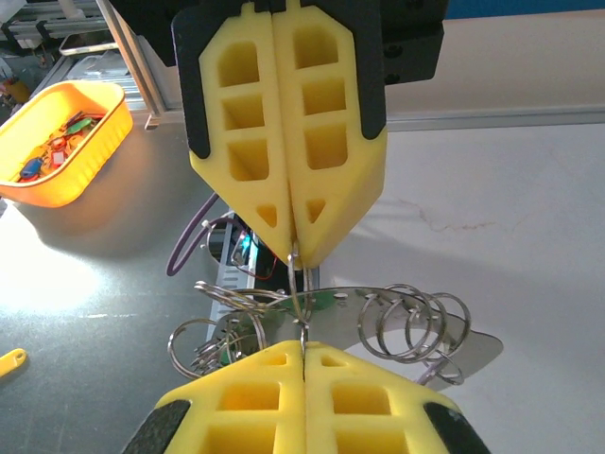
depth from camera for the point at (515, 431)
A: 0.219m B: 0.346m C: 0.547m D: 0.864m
B
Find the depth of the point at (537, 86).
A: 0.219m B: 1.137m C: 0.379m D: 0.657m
D
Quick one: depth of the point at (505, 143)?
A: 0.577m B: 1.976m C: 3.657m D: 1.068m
A
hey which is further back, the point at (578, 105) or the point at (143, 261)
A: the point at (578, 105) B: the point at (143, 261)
A
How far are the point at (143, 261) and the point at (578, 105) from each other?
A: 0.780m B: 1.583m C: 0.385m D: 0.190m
A
